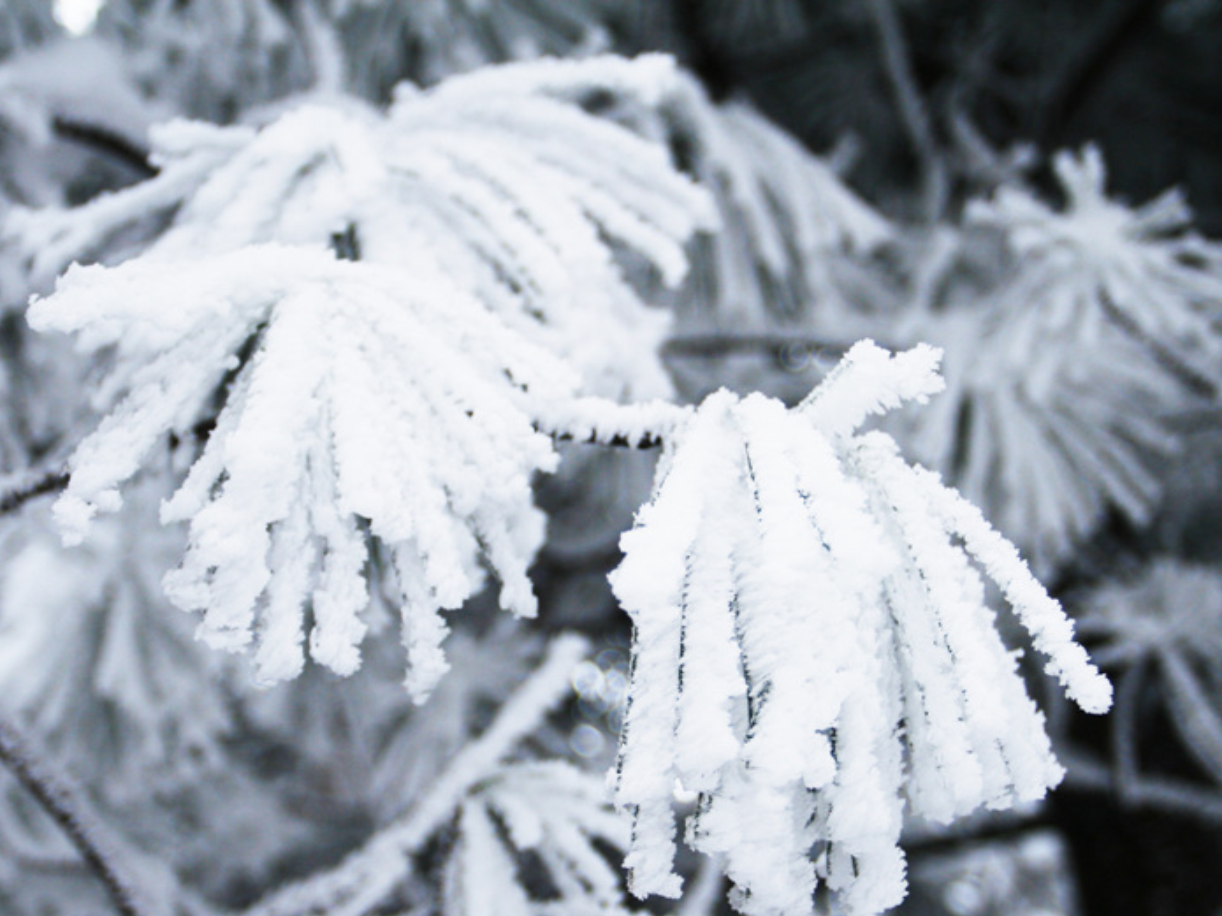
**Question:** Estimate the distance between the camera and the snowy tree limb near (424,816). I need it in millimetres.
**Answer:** 273 mm

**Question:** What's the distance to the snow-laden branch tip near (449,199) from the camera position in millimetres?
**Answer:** 244 mm

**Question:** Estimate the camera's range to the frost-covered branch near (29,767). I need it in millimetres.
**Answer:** 261 mm

